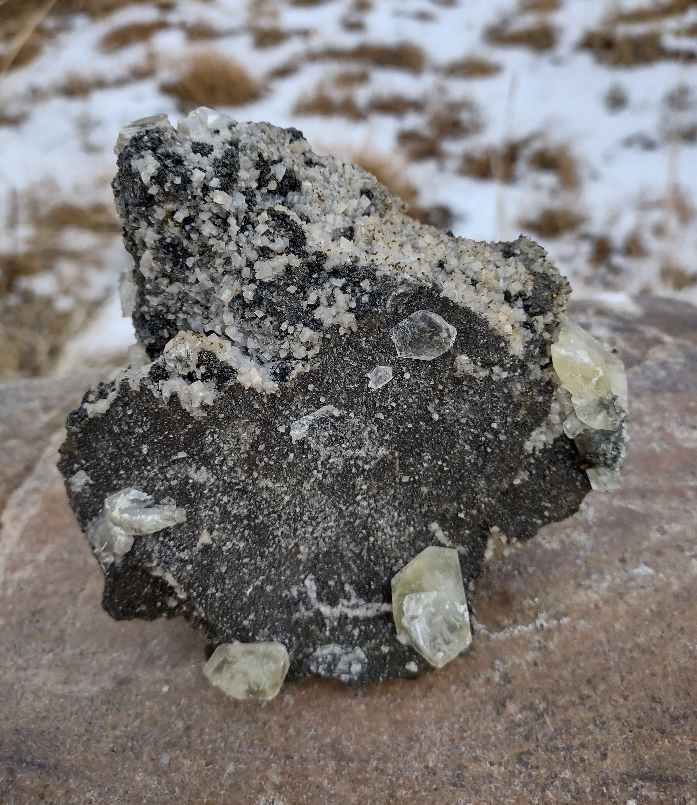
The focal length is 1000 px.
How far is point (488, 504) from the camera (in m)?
0.215
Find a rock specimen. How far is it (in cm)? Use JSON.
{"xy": [322, 407], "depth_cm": 21.1}
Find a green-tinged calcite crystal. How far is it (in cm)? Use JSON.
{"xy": [591, 402], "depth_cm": 21.3}
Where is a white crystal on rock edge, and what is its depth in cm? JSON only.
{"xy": [432, 605], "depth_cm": 20.8}
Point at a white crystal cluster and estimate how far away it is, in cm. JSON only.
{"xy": [319, 227], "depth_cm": 20.9}
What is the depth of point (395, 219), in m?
0.219
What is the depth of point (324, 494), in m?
0.212
